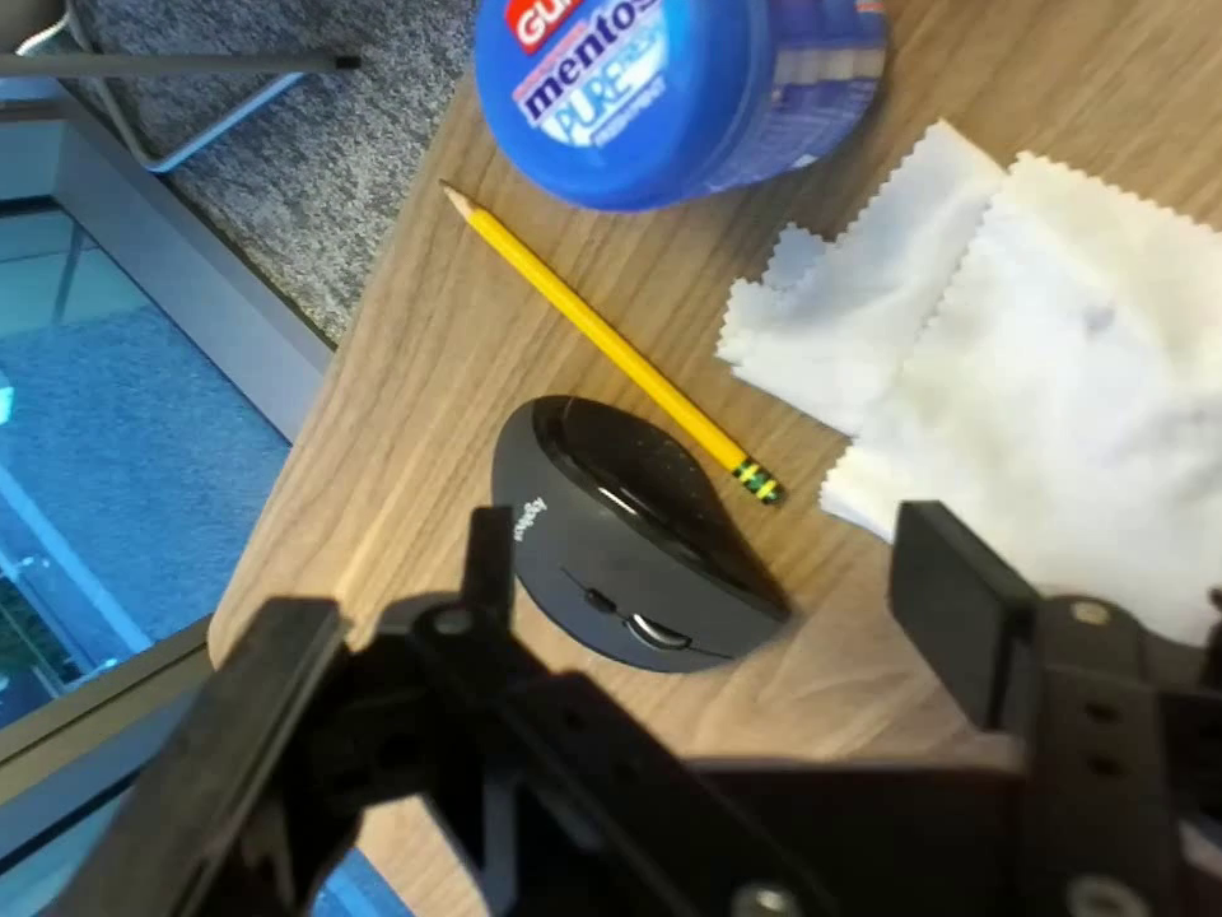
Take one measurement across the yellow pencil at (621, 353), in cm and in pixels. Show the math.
True span ≈ 14.8 cm
Edges: (443, 188), (780, 501)
Span in pixels = √((780 - 443)² + (501 - 188)²) = 460 px
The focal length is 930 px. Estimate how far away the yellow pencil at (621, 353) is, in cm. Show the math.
Distance = focal length × true span / span in pixels = 930 × 14.8 / 460 = 29.9 cm
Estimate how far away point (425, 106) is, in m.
1.18
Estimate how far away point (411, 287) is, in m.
0.33
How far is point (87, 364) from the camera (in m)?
1.42
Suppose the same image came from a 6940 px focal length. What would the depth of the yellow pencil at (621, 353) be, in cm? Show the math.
Distance = focal length × true span / span in pixels = 6940 × 14.8 / 460 = 223.3 cm
